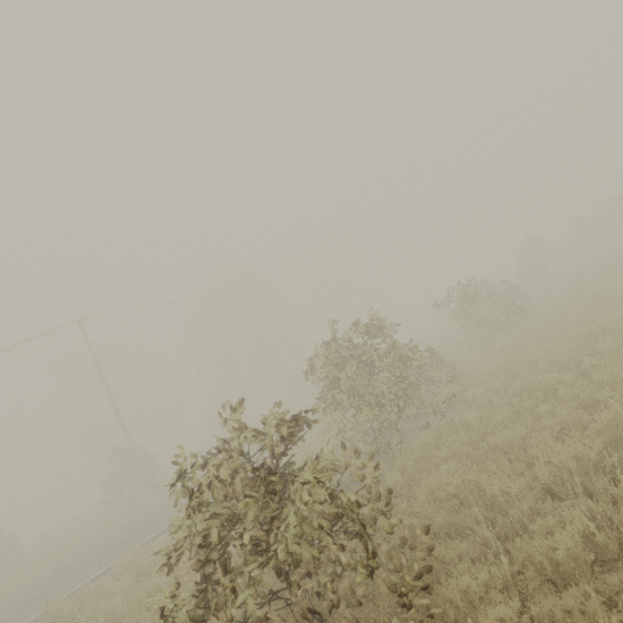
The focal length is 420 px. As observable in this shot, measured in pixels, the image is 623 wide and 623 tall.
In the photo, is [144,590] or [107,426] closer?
[144,590]

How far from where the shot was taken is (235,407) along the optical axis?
553 centimetres

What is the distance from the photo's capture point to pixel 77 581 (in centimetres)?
1449

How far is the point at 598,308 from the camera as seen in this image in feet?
42.2

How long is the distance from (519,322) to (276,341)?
93.0 ft

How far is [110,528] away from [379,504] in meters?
23.4

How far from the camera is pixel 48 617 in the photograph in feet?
36.5

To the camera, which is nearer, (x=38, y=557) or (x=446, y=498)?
(x=446, y=498)

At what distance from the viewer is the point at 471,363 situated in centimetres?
1527

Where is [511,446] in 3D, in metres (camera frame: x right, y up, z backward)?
(3.58, -2.38, -7.48)

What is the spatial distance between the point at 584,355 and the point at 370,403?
5.08 meters

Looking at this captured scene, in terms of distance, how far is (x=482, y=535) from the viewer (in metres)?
5.46

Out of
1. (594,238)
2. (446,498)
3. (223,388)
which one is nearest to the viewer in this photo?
(446,498)

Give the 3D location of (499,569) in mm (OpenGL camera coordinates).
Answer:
(2131, -2880, -4841)

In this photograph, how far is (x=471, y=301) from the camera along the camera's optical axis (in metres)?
18.3

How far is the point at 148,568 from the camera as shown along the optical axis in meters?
11.9

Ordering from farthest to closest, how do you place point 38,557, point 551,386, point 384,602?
1. point 38,557
2. point 551,386
3. point 384,602

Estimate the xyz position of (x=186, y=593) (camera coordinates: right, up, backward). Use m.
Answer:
(-1.21, -2.77, -4.50)

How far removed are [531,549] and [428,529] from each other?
134 centimetres

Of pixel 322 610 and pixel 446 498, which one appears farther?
pixel 446 498

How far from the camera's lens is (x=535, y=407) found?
845 cm

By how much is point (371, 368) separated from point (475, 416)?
9.95 ft

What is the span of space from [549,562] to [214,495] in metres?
3.59
